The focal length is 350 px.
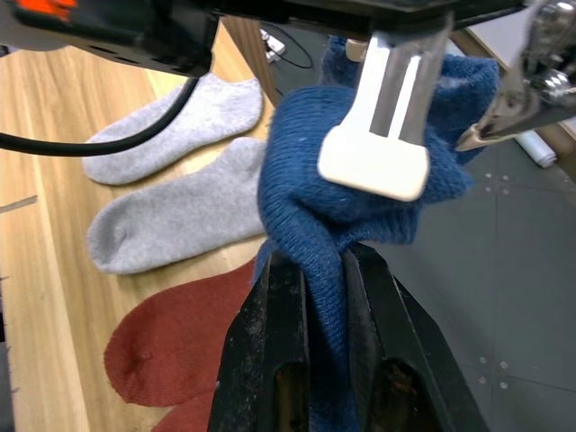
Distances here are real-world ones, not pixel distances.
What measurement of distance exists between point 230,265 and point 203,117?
0.157m

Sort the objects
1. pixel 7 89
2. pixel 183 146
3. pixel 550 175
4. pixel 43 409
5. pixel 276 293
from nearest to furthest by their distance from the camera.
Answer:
1. pixel 276 293
2. pixel 43 409
3. pixel 183 146
4. pixel 7 89
5. pixel 550 175

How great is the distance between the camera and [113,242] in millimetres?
302

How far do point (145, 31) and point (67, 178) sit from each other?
1.119 ft

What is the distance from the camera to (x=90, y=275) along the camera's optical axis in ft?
1.011

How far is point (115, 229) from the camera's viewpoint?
1.007 feet

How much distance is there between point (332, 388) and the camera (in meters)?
0.080

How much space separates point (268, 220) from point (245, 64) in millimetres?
350

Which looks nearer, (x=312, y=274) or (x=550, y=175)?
(x=312, y=274)

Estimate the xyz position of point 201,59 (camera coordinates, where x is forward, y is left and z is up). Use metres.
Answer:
(0.099, 0.025, 0.043)

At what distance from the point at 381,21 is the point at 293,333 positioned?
0.229ft

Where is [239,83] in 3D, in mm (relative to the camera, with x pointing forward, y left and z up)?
(362, 51, 134)

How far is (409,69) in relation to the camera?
0.263 ft

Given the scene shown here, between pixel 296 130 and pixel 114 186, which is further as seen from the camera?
pixel 114 186

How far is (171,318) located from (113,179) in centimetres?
15.2

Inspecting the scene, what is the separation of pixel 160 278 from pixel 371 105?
266 mm

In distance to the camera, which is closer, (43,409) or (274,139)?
(274,139)

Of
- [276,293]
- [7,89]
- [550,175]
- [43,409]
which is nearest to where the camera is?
[276,293]

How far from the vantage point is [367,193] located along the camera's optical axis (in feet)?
0.271

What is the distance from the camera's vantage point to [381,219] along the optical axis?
93mm

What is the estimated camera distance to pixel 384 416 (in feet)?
0.205

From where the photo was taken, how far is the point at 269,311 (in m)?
0.066

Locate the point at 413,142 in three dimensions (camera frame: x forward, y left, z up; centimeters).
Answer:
(8.1, -2.9, 1.6)
